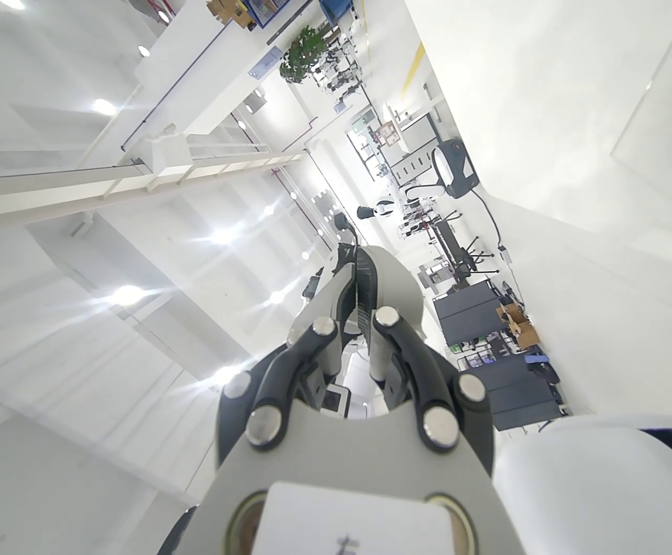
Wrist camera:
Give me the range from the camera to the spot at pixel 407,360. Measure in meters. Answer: about 0.07 meters
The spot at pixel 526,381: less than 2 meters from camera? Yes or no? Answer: no
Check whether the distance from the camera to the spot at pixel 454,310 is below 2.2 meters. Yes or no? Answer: no
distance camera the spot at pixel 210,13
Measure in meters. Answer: about 3.73 meters
